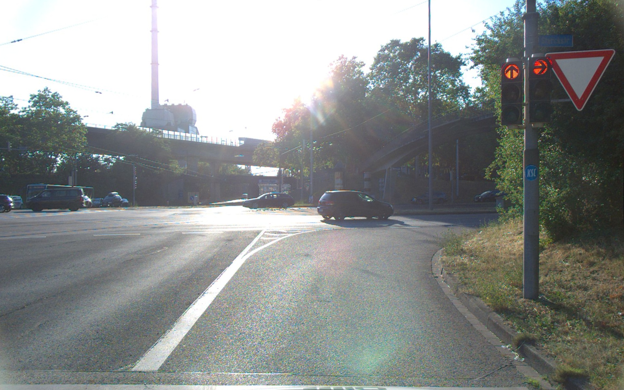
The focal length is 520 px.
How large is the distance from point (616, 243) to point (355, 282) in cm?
449

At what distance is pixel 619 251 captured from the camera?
8.55 metres

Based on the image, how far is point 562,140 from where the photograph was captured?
9.51 metres

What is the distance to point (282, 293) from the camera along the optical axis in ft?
26.1

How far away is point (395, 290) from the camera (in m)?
8.33

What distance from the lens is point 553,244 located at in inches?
413

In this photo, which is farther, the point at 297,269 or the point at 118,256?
the point at 118,256

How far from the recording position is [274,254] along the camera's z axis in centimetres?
1271

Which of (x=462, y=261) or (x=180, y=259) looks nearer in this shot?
(x=462, y=261)

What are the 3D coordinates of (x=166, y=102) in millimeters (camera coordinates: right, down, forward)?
(-7269, -4117, 25257)

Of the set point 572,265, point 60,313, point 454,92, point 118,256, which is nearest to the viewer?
point 60,313

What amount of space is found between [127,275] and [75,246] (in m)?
6.05

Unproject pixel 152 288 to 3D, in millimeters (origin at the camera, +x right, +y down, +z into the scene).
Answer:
(-2620, 1457, 8332)

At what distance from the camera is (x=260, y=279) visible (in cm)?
910

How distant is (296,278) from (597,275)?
4743 millimetres

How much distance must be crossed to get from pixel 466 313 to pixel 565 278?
2.14m

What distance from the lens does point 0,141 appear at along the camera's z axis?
6978 centimetres

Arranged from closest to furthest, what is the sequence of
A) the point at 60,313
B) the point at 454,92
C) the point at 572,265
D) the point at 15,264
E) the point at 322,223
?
1. the point at 60,313
2. the point at 572,265
3. the point at 15,264
4. the point at 322,223
5. the point at 454,92

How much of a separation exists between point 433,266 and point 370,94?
68.4 meters

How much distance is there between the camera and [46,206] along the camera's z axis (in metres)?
47.0

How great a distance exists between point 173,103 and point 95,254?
46.6 feet

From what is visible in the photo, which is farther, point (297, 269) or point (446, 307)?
point (297, 269)

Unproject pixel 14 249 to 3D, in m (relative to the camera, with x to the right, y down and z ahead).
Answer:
(-7.98, 1.45, 13.82)
